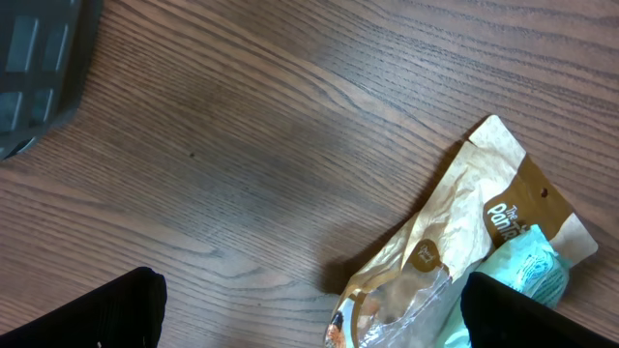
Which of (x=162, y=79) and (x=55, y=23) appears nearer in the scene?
(x=55, y=23)

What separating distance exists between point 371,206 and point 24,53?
0.751 ft

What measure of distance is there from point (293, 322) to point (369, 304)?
0.277 feet

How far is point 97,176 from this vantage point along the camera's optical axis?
0.238m

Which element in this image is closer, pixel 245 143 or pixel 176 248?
pixel 245 143

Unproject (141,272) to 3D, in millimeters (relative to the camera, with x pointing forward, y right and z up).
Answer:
(89, -48, -28)

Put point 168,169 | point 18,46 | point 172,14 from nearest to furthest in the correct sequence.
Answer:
point 18,46
point 172,14
point 168,169

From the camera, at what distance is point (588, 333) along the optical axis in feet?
0.198

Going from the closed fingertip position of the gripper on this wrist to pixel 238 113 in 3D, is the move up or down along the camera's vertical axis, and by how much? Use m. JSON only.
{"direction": "up", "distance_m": 0.077}

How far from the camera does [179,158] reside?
0.769 feet

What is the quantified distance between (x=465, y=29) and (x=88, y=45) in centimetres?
25.4

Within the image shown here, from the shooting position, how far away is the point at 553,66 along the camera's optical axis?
218mm

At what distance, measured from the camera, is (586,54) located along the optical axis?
215 millimetres

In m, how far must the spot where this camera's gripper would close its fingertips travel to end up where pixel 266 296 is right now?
0.192

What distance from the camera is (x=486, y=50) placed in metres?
0.214

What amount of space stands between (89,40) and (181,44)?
59 millimetres

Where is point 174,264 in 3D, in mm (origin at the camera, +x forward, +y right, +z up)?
(260, -113, -75)

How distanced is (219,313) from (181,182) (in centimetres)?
12.3

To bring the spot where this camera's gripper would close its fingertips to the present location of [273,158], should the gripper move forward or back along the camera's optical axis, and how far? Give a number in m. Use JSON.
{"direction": "forward", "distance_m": 0.139}

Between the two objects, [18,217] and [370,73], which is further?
[18,217]

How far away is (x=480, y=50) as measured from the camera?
0.214 metres

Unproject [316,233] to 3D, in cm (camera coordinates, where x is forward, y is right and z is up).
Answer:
(25.3, 0.5, -4.7)

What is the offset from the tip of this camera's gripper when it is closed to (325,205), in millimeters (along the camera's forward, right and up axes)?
(151, 13, 10)

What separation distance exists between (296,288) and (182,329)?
11.2 centimetres

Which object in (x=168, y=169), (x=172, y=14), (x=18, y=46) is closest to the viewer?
(x=18, y=46)

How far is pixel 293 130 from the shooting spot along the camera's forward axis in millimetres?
229

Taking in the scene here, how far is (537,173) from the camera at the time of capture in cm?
23.3
